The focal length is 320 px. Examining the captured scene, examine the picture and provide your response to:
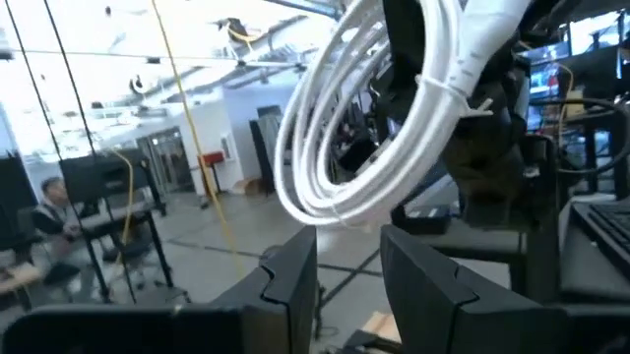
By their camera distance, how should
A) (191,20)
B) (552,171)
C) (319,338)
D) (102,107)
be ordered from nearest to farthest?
(552,171)
(319,338)
(102,107)
(191,20)

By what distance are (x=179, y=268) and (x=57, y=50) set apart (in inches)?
122.51

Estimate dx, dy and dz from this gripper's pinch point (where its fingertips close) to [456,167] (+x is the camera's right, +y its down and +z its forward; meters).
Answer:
(0.100, -0.029, 0.142)

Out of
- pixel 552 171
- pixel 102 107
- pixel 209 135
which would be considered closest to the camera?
pixel 552 171

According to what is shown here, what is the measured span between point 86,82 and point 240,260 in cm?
332.2

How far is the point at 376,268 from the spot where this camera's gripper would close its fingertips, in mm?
3165

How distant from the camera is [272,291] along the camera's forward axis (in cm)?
6.3

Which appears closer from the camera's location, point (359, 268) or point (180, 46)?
point (359, 268)

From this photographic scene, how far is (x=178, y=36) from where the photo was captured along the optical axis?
199.56 inches

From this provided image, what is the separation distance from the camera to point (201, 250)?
4486 millimetres

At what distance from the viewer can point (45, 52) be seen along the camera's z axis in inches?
152.27

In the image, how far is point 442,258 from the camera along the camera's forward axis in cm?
7.9

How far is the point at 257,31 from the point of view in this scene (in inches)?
215.06

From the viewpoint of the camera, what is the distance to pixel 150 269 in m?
3.481

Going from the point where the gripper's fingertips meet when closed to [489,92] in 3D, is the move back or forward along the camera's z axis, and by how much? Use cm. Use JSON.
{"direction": "forward", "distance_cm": 9.4}

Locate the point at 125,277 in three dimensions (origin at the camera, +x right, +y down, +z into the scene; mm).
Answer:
(-1966, 1001, 3229)

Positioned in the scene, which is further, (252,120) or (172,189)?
(252,120)

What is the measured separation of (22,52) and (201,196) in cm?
301.6

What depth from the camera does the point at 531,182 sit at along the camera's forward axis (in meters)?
0.281

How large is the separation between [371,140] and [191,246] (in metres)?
4.963

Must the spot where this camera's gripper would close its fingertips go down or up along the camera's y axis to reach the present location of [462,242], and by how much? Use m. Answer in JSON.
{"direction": "down", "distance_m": 0.158}

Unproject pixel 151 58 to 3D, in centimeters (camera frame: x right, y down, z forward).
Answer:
(-264.1, -192.8, 500.6)

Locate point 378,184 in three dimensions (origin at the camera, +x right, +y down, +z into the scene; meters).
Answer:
(0.030, 0.002, 0.157)

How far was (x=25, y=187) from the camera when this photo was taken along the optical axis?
2.876 m

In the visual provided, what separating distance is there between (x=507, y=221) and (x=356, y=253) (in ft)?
11.124

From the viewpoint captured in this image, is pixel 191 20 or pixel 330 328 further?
pixel 191 20

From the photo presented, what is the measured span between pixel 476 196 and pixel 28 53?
16.964 feet
